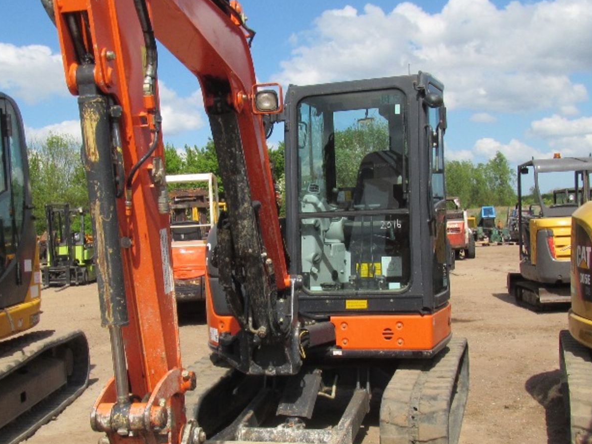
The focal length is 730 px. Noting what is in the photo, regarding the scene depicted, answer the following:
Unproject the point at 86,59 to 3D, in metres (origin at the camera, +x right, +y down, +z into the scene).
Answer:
(-0.88, -0.68, 3.07)

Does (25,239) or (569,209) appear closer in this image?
(25,239)

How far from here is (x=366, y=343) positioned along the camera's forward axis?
5.41m

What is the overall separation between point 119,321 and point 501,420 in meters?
4.34

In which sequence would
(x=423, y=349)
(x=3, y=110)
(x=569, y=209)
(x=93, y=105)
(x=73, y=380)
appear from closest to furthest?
(x=93, y=105)
(x=423, y=349)
(x=3, y=110)
(x=73, y=380)
(x=569, y=209)

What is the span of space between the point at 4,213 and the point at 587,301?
15.8ft

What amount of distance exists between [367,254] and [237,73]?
1.79m

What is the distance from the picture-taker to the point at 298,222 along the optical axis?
5645mm

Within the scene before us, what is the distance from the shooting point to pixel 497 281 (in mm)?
18397

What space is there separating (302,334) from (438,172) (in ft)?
5.89

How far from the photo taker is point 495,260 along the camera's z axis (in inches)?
1000

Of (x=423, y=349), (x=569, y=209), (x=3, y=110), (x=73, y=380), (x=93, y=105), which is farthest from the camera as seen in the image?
(x=569, y=209)

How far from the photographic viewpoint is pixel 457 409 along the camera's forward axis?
19.0 feet

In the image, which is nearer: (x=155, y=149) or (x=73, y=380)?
(x=155, y=149)

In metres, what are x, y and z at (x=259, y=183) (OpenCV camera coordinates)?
(-0.24, -0.25, 4.79)

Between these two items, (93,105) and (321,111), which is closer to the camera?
(93,105)

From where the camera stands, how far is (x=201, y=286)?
485 inches

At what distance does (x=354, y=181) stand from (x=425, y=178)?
58 cm

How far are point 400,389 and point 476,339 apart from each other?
5560 millimetres

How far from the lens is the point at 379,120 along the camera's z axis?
220 inches

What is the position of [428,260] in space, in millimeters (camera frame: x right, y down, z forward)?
(969, 286, 5362)

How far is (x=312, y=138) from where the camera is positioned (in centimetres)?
573

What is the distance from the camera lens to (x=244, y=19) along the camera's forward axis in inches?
190
